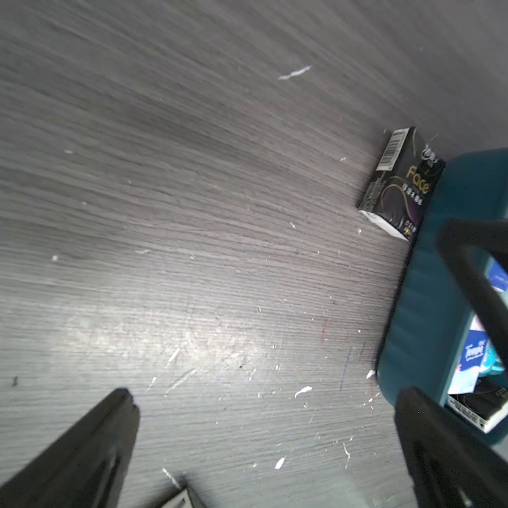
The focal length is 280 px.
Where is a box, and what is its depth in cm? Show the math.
Location: (410, 168)
Opposite edges: (375, 169), (432, 194)
Size in the image = sqrt((432 - 375)**2 + (194 - 169)**2) = 62 px
Actual size ~ 4.7 cm
Distance from the camera = focal length * actual size / size in the image = 280 * 4.7 / 62 = 21.2 cm
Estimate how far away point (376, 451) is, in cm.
29.2
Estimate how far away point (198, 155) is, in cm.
15.3
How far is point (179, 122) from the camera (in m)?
0.146
